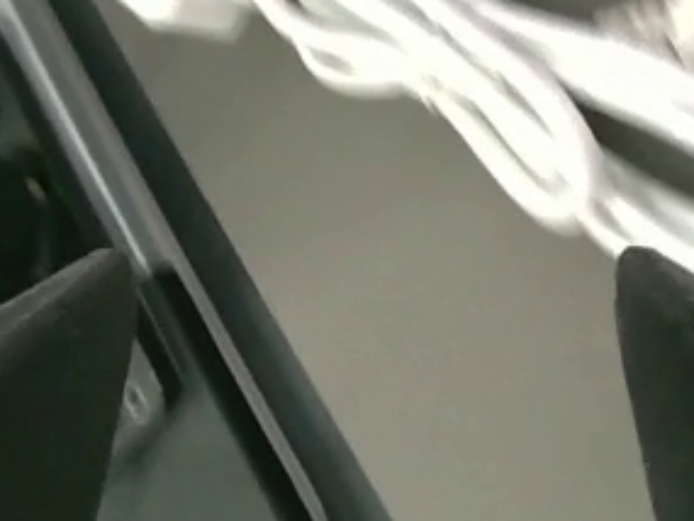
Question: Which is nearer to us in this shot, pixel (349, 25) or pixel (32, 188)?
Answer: pixel (349, 25)

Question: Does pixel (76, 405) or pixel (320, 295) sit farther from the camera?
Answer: pixel (320, 295)

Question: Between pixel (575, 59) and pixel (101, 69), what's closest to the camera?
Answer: pixel (575, 59)

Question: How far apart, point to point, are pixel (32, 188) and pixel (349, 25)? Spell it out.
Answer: sixteen centimetres

